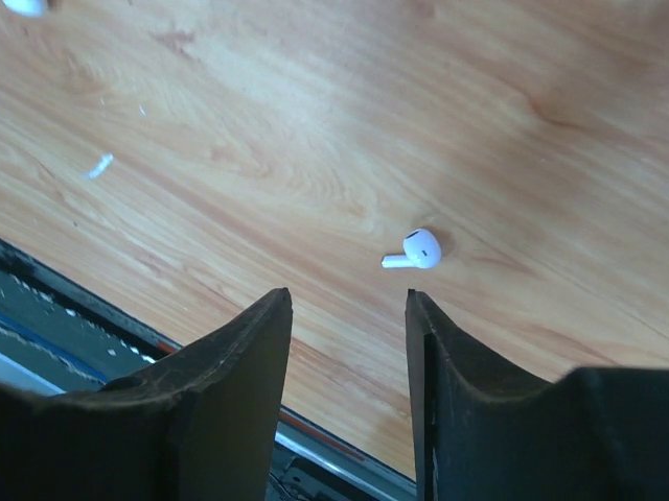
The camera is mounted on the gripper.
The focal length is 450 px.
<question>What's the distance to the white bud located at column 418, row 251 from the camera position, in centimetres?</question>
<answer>The camera is 20.0 cm from the white bud located at column 418, row 251.</answer>
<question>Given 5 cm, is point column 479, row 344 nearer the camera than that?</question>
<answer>no</answer>
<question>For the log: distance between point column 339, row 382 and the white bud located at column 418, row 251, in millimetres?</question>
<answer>It's about 123 mm.</answer>
